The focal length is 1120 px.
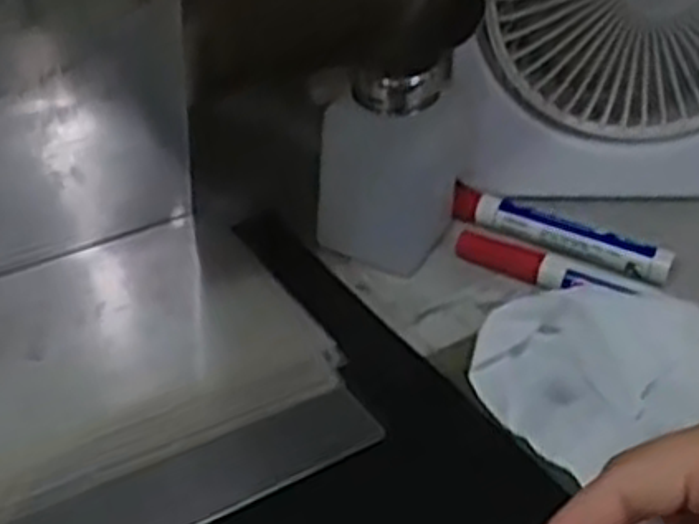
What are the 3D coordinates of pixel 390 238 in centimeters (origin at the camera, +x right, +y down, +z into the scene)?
(1.9, -1.1, 52.5)

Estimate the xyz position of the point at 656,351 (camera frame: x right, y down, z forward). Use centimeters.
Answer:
(12.9, 3.7, 46.4)

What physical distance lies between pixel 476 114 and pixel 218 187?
0.460 ft

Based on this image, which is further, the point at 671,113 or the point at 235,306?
the point at 671,113

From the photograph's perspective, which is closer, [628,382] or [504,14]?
[628,382]

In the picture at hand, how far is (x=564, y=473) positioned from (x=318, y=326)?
0.128 metres

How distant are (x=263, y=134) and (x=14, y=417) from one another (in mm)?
240

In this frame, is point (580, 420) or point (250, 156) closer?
point (580, 420)

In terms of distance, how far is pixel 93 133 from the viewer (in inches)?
19.74

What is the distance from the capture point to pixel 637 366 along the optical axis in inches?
18.25

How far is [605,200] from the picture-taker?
1.970 ft

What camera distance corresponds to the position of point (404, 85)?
49.2 centimetres

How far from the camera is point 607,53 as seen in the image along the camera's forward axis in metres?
0.538

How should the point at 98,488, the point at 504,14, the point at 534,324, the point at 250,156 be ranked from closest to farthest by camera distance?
the point at 98,488
the point at 534,324
the point at 504,14
the point at 250,156

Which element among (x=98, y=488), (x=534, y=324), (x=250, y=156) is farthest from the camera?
(x=250, y=156)

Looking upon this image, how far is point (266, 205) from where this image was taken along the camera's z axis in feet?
1.891

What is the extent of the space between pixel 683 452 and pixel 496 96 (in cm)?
26.7

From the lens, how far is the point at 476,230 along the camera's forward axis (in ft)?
1.818

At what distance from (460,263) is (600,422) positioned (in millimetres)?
117

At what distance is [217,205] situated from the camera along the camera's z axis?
57.6 cm

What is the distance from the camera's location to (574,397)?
18.41 inches

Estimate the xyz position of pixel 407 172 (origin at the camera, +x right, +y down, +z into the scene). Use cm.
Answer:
(2.7, -4.1, 51.3)

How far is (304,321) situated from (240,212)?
0.095m
